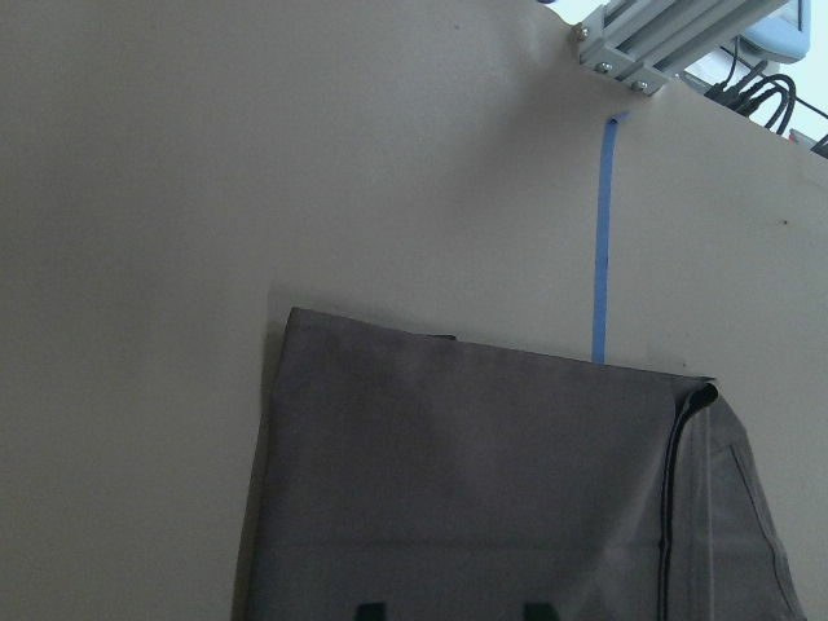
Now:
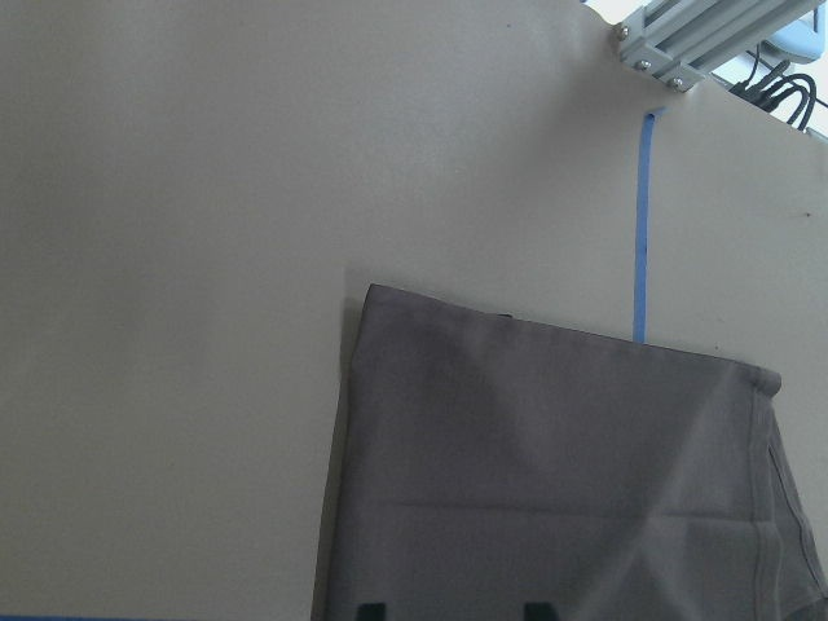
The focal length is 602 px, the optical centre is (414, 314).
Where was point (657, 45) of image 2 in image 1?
[618, 47]
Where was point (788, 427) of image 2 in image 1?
[761, 447]
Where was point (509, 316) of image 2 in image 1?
[451, 337]
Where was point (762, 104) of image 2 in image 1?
[740, 106]
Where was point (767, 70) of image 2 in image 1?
[747, 70]
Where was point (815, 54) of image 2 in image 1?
[800, 54]
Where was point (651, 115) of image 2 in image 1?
[613, 121]
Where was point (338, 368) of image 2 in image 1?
[258, 397]
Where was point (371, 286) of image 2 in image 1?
[293, 310]
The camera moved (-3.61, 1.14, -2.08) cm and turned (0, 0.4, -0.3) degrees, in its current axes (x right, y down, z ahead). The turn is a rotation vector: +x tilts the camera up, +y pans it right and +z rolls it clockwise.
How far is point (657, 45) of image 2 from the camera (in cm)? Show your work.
In image 1: (618, 47)
Lens distortion: small
With the camera's turn undone = (618, 47) rotated by (0, -0.4, 0.3) degrees = (615, 49)
Shift in x = 615 - 657 = -42 px
Pixels from centre = 615 - 414 = 201 px
Depth = (focal length · move right - pixels from centre · move ahead) / shift = (602 · (-3.61) - 201 · (-2.08)) / (-42) = (-2173.22 - (-418.08)) / (-42) = -1755.14 / (-42) = 41.8 cm
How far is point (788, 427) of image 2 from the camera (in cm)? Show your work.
In image 1: (761, 447)
Lens distortion: small
With the camera's turn undone = (761, 447) rotated by (0, -0.4, 0.3) degrees = (755, 448)
Shift in x = 755 - 788 = -33 px
Pixels from centre = 755 - 414 = 341 px
Depth = (focal length · move right - pixels from centre · move ahead) / shift = (602 · (-3.61) - 341 · (-2.08)) / (-33) = (-2173.22 - (-709.28)) / (-33) = -1463.94 / (-33) = 44.4 cm
